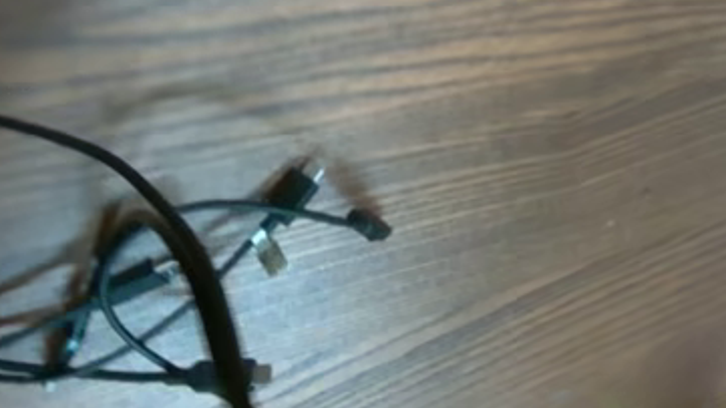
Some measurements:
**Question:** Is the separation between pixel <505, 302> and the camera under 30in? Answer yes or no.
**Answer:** Yes

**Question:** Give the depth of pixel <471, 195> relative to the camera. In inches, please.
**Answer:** 11.9in

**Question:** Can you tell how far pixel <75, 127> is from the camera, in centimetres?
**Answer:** 23.2cm

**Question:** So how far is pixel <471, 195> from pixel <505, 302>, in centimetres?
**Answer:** 7.2cm

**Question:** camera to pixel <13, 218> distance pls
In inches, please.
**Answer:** 9.4in

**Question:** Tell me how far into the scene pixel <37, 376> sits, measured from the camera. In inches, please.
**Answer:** 10.5in

